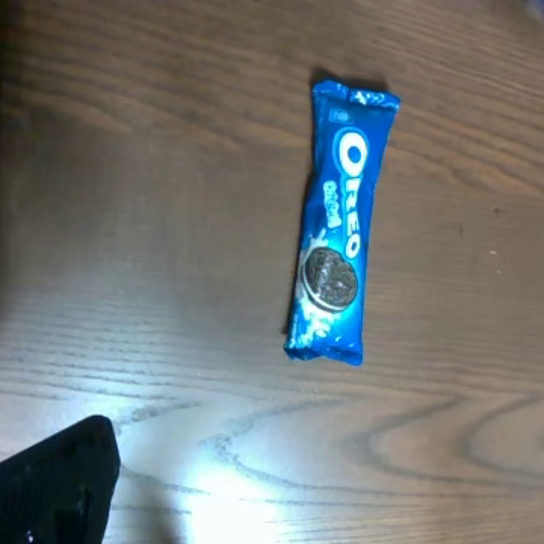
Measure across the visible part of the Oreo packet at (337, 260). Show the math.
Real size ~ 19.3 cm
Edges: (327, 357), (357, 90)
Size in the image = sqrt((357 - 327)**2 + (357 - 90)**2) = 269 px
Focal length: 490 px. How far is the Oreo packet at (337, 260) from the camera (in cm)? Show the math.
Distance from the camera = focal length * real size / size in the image = 490 * 19.3 / 269 = 35.2 cm
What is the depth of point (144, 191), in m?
0.327
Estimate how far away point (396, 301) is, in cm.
39.5
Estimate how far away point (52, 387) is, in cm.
32.0
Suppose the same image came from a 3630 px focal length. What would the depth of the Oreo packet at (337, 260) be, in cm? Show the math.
Distance from the camera = focal length * real size / size in the image = 3630 * 19.3 / 269 = 260.4 cm
